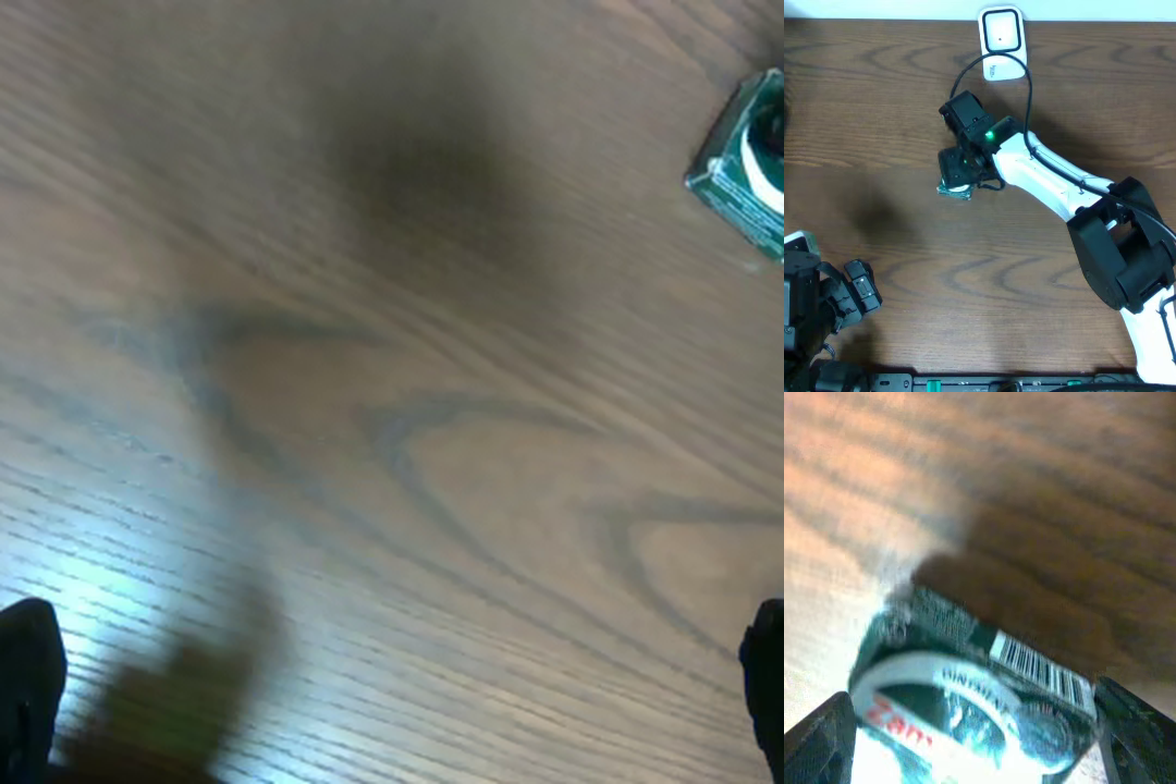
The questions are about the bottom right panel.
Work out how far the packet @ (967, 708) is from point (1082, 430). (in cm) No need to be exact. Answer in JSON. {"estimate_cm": 8}
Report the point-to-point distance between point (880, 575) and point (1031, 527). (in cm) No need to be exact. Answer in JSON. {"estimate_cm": 5}
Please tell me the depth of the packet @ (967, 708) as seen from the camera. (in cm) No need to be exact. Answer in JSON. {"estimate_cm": 8}
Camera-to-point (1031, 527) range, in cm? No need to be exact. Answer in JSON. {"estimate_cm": 10}
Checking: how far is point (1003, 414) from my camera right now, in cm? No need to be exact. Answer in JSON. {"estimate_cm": 10}
